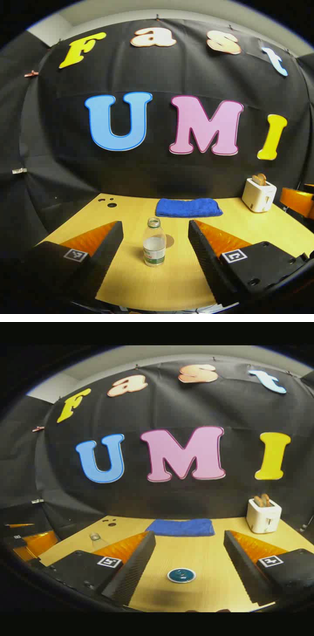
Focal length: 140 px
Query: If I'm looking through this camera, how far away is the glossy dark-blue coaster @ [181, 575] (millimeters)?
Result: 348
Query: Which sits further from the lens, pixel [202, 572] or pixel [105, 414]?
Result: pixel [105, 414]
Query: Can you estimate how far pixel [111, 547] is from the glossy dark-blue coaster @ [181, 575] (millimeters)?
Result: 388
Query: Compare the depth of pixel [111, 547] and pixel [142, 462]. Which is farther?
Result: pixel [142, 462]
Query: What's the z-distance of pixel [149, 520] from the camera (millimeters)?
Result: 866
Query: Pixel [119, 532] — depth (millimeters)?
Result: 729
